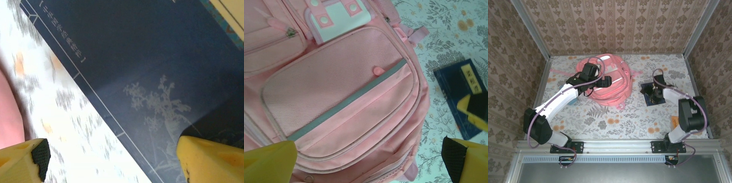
Question: Need to know: does aligning with the dark blue book at (136, 45) require a leftward move of the jaws?
A) Yes
B) No
Answer: B) No

Question: The dark blue book at (136, 45) is how far from the camera?
A) 15.9 centimeters
B) 28.3 centimeters
C) 8.9 centimeters
Answer: C) 8.9 centimeters

Question: In the gripper's own frame, what's the up/down move from the current aim to the dark blue book at (136, 45)?
A) up by 5.2 centimeters
B) down by 5.2 centimeters
Answer: A) up by 5.2 centimeters

